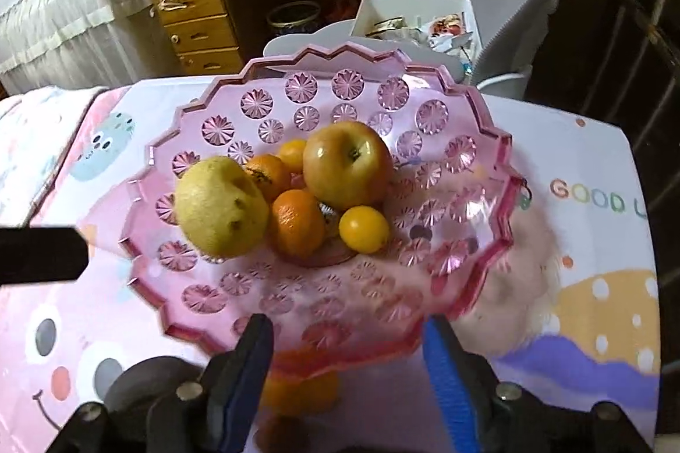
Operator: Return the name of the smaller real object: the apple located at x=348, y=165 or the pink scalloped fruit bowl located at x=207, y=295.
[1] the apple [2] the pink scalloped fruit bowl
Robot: [1] the apple
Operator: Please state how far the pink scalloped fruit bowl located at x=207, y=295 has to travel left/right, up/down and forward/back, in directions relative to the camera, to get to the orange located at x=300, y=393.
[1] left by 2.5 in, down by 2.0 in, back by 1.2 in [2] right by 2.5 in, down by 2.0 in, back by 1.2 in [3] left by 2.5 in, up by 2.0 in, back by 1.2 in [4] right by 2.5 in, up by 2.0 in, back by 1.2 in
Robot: [2] right by 2.5 in, down by 2.0 in, back by 1.2 in
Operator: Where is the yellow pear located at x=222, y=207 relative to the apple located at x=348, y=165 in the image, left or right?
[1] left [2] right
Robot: [1] left
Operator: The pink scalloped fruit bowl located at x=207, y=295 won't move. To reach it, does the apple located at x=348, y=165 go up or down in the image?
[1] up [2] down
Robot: [2] down
